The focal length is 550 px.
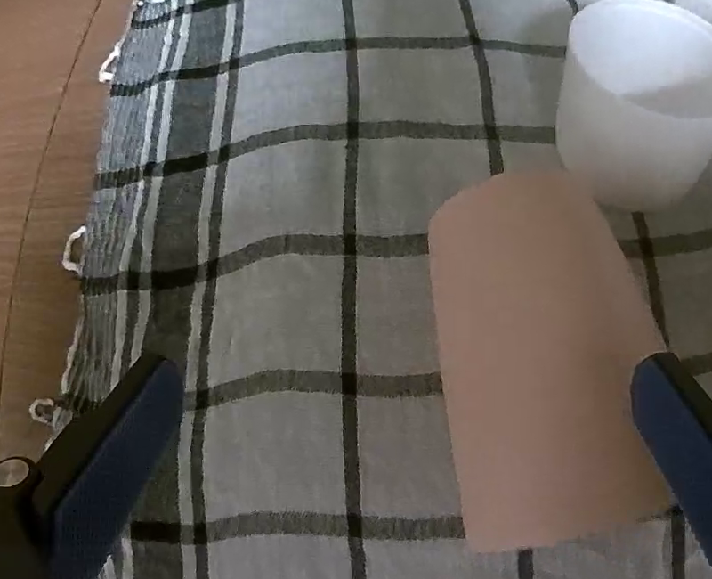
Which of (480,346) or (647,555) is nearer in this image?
(480,346)

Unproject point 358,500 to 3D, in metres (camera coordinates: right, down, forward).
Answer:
(0.000, 0.078, 0.191)

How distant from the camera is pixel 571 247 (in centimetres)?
14.9

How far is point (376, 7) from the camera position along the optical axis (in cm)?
25.8

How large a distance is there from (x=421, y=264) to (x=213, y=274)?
0.281 ft

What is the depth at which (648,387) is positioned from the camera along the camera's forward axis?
101mm

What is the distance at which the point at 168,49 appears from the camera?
0.879 ft

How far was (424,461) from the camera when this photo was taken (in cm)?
19.2

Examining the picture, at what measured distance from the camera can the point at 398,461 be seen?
0.194m

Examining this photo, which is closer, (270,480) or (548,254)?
(548,254)

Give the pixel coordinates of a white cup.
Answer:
[650,101]

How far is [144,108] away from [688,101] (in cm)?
25.2

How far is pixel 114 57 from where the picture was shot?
0.275 metres

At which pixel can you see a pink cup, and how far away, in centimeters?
[538, 355], 13.7 centimeters

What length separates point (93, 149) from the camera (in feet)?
0.851

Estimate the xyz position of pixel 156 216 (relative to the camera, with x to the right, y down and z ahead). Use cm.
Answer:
(-9.1, -3.1, 23.6)

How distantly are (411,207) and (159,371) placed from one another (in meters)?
0.141

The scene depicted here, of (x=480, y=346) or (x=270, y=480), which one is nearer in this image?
(x=480, y=346)

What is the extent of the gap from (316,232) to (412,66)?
0.095 m
